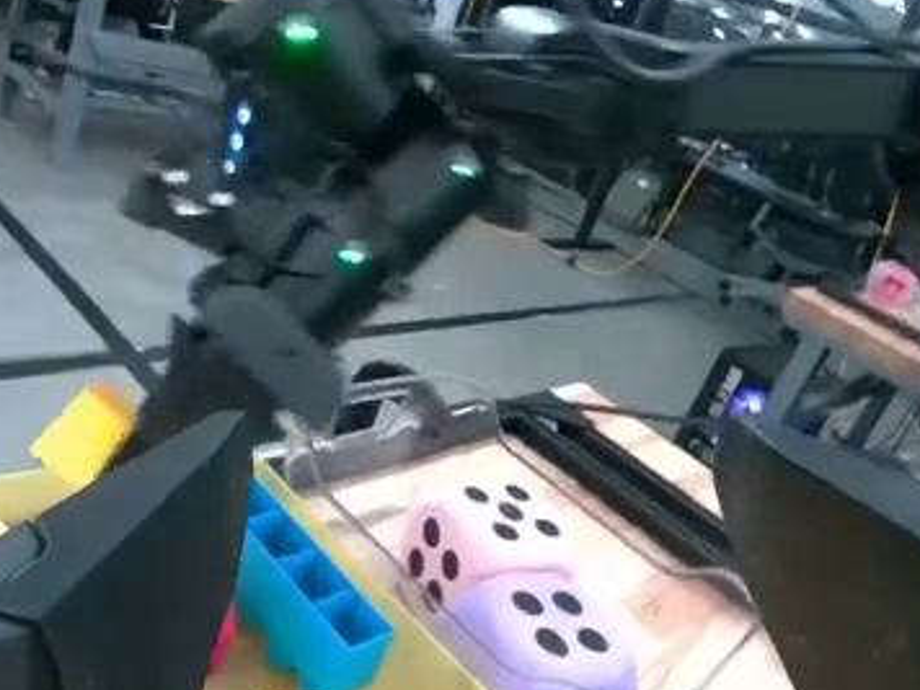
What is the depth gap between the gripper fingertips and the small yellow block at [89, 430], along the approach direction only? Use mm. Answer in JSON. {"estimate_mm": 228}
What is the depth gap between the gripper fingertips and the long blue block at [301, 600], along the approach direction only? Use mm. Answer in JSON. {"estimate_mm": 244}
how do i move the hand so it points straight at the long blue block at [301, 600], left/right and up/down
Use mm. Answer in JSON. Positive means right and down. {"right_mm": -69, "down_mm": 221}
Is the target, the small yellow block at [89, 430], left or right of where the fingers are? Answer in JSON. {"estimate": "left"}
